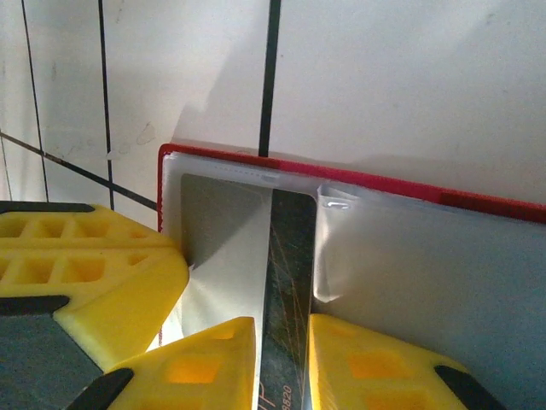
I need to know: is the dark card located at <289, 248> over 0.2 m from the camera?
Nope
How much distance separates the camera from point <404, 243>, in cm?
About 7 cm
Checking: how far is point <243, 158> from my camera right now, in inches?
About 4 in
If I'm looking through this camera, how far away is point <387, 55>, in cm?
About 7 cm
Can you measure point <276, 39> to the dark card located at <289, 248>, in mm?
About 56 mm
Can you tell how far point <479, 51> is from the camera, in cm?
About 6 cm
